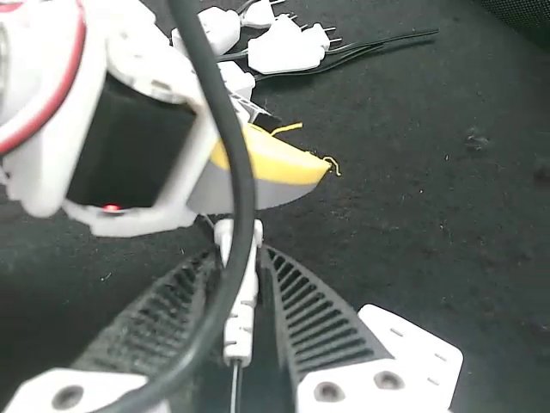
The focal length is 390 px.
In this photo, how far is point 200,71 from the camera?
7.3cm

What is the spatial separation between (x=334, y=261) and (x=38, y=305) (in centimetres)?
15.0

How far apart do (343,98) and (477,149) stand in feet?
0.339

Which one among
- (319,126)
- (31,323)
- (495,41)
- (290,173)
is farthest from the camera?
(495,41)

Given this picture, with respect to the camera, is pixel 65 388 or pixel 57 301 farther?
pixel 57 301

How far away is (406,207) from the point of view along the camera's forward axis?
24.5 centimetres

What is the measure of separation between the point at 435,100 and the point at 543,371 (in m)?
0.199

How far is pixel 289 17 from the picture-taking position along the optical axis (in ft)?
1.125

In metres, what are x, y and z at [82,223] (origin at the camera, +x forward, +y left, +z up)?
(0.211, 0.101, -0.012)

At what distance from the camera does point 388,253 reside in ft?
0.740

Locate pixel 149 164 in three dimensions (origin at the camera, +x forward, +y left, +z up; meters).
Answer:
(0.095, 0.029, 0.009)

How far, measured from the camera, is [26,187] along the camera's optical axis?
0.295 ft

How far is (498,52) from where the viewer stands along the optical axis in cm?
36.0

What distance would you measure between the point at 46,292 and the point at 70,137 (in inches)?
5.41

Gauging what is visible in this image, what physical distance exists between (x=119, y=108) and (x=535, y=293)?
9.57 inches

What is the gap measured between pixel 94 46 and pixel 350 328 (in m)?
0.083

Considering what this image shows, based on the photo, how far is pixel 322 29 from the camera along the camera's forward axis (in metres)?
0.322

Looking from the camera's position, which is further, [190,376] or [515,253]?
[515,253]

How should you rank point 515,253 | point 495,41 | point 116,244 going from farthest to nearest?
point 495,41, point 515,253, point 116,244

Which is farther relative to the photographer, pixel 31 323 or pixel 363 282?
pixel 363 282

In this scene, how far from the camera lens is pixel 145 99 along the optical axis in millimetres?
88

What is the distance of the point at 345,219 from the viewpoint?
0.769 feet

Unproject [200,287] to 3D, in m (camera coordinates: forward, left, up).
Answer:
(0.105, 0.019, -0.023)
